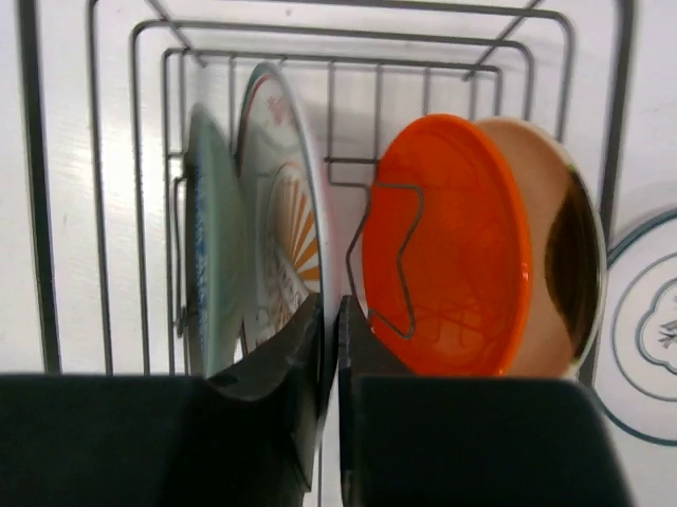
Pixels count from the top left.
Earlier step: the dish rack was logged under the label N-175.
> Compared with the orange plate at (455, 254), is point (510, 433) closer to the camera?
yes
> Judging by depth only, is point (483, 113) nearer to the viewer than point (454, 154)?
no
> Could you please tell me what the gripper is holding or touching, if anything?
A white plate with a sunburst design
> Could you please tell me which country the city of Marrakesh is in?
Marrakesh is in Morocco.
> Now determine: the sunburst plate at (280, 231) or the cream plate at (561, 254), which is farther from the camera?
The sunburst plate sits farther back.
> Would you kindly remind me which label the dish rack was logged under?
The dish rack was logged under the label N-175.
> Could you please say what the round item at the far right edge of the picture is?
A white plate with dark rings
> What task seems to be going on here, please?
Placing or removing dishes in a rack
